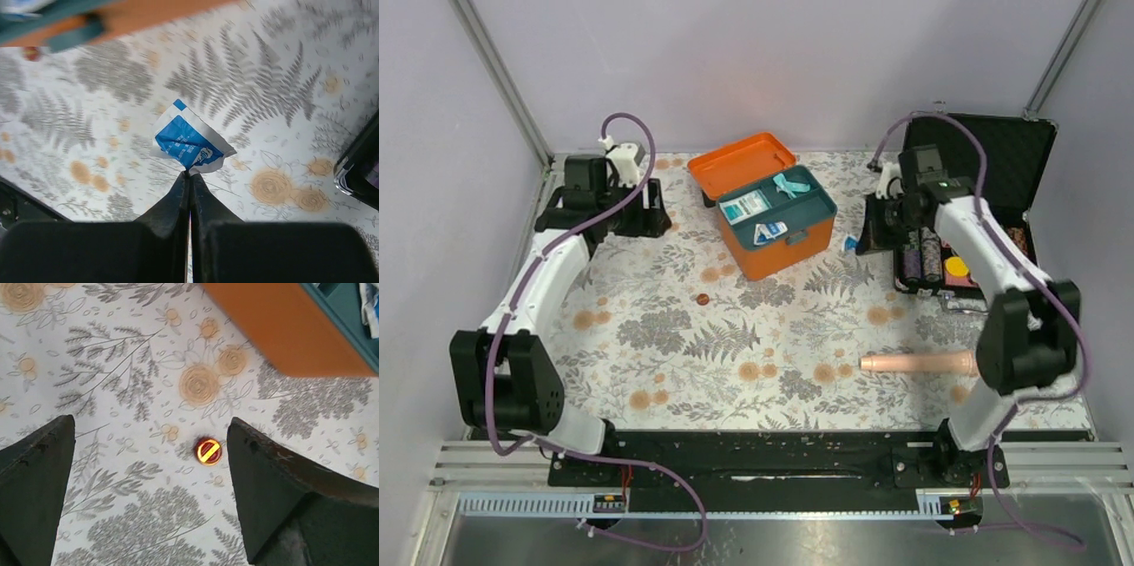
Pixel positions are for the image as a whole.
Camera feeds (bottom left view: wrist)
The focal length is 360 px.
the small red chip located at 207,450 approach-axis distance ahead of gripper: 8.3 cm
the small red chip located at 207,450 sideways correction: right by 5.2 cm
